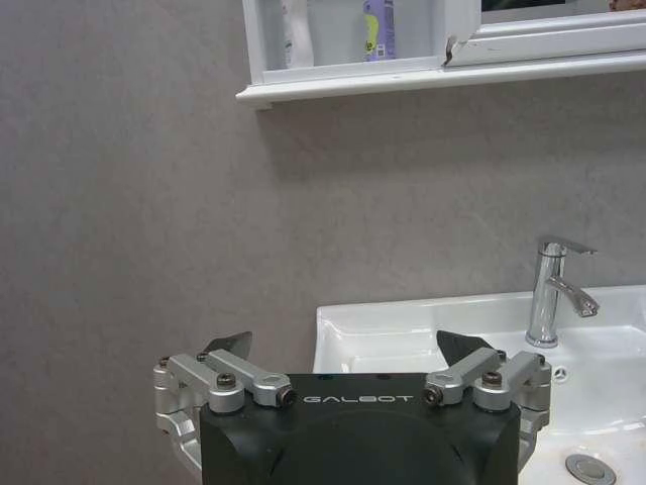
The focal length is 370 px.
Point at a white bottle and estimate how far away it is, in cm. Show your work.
Pixel: (299, 53)
Edge pixels: (285, 34), (309, 32)
Size in the image = √((309 − 285)² + (34 − 32)²) = 24 px
True size ≈ 3.6 cm
Distance from the camera = focal length × true size / size in the image = 370 × 3.6 / 24 = 55.5 cm
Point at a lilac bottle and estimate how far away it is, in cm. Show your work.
Pixel: (382, 44)
Edge pixels: (366, 30), (393, 29)
Size in the image = √((393 − 366)² + (30 − 29)²) = 27 px
True size ≈ 4.0 cm
Distance from the camera = focal length × true size / size in the image = 370 × 4.0 / 27 = 54.8 cm
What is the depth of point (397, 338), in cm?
65.4
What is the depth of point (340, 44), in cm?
57.8
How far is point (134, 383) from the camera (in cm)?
75.0
